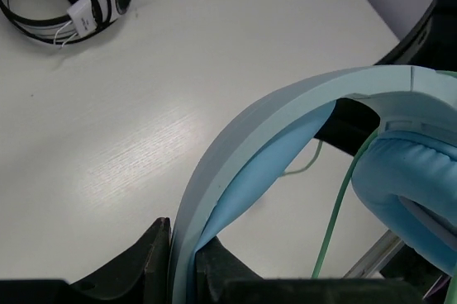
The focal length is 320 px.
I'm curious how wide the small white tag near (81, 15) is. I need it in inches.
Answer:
1.1 in
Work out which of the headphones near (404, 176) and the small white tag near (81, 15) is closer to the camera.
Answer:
the headphones
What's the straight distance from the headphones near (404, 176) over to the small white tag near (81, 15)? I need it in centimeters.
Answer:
41.1 cm
